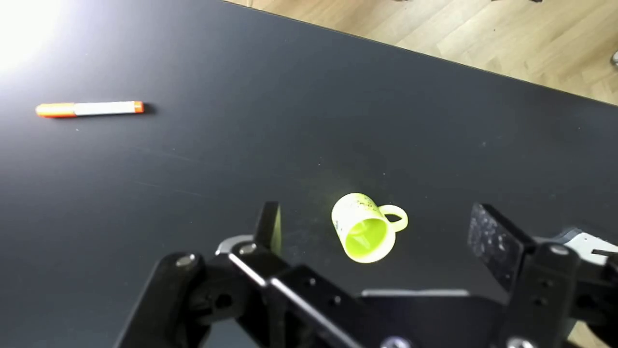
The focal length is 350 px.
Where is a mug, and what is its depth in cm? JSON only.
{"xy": [355, 210], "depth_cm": 56.7}
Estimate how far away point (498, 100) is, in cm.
62.1
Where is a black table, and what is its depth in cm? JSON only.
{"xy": [231, 154], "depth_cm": 58.2}
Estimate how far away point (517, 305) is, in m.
0.083
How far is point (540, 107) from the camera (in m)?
0.638
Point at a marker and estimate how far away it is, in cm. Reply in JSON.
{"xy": [90, 109], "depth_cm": 51.3}
